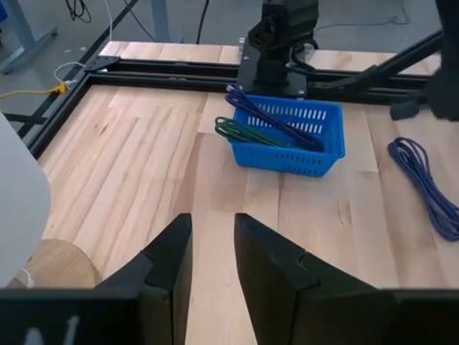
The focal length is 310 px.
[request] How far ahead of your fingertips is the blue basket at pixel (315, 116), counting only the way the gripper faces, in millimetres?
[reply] Roughly 386 mm
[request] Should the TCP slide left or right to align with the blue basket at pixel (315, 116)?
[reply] Right
